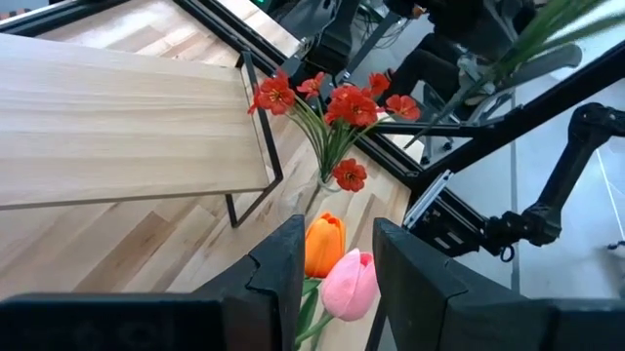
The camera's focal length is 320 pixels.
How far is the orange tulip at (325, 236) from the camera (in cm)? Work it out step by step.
True size ≈ 4.4 cm
Endpoints: (325, 213), (325, 277)
Apparent size = 277 - 213 = 64 px
Distance from the camera = focal length · true size / apparent size = 320 · 4.4 / 64 = 22.0 cm
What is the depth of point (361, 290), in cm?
19.7
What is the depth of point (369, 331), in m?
0.541
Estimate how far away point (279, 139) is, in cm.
64.1
